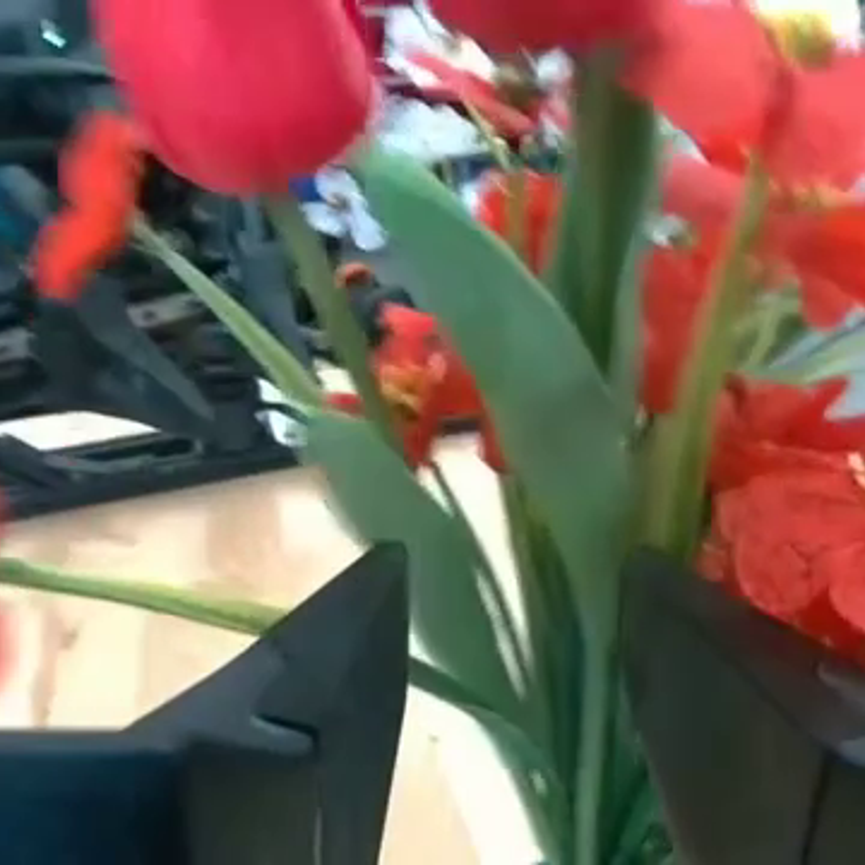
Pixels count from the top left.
Measured against the claw, the green stem at pixel x=685, y=436 lies right.
Reaching the green leaf at pixel x=476, y=289 means the fingers travel 0.3 inches to the left, 1.5 inches up and 0.2 inches forward.
The approach-axis offset between the TCP and the green stem at pixel x=685, y=436 is 0.2 inches.
